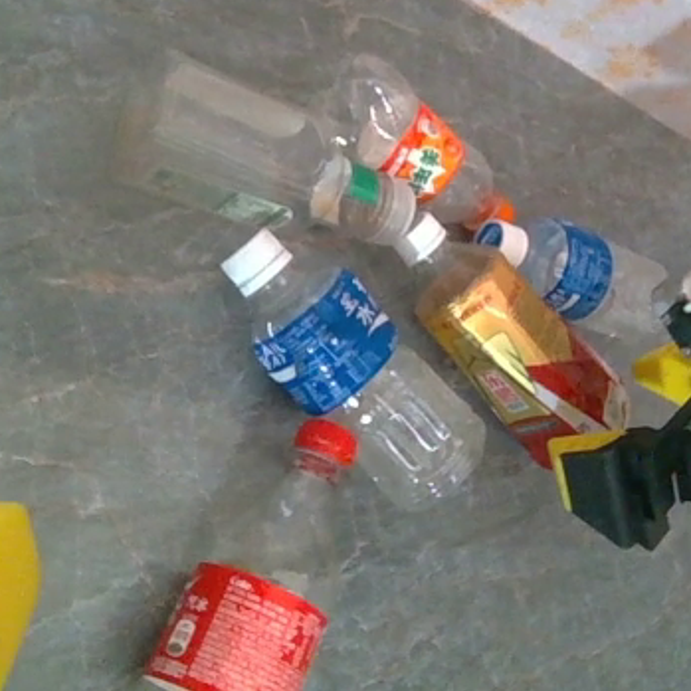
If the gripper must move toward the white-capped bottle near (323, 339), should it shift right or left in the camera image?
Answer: Left.
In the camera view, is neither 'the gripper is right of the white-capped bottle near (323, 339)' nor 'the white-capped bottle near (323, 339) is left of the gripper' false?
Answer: Yes.
